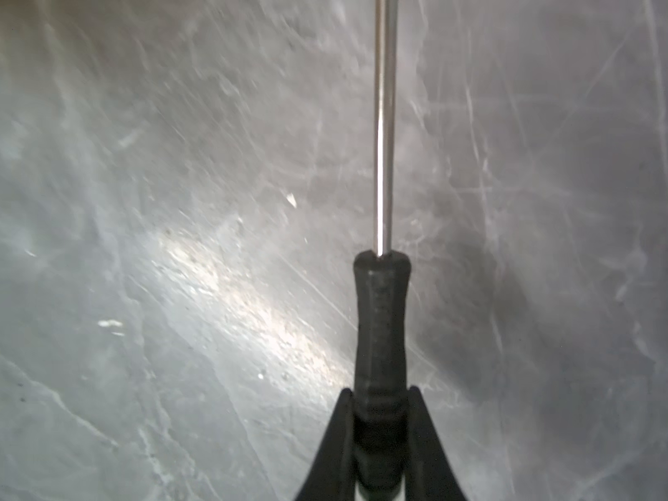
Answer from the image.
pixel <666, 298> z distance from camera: 118 mm
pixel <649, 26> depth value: 113 mm
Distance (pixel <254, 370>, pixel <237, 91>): 135 mm
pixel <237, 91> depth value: 150 mm
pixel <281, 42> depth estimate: 145 mm
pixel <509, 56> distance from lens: 126 mm
